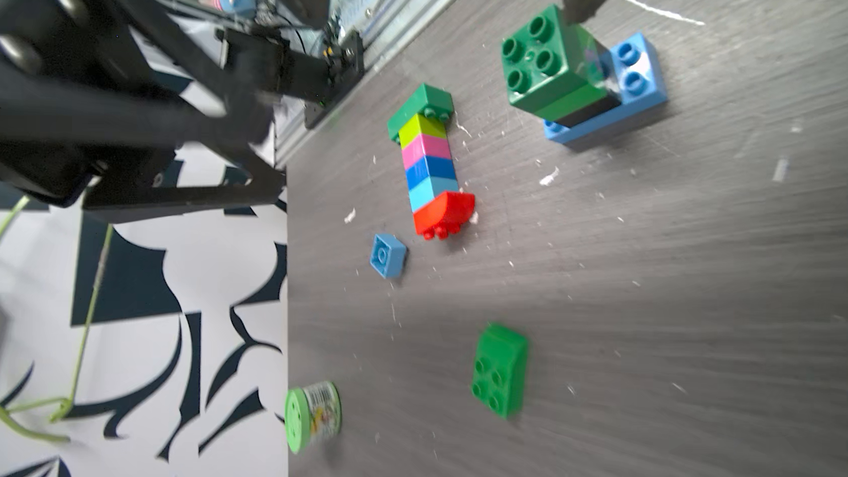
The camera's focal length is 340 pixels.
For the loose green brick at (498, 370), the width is 36 millimetres.
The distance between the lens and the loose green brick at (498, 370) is 228 millimetres.
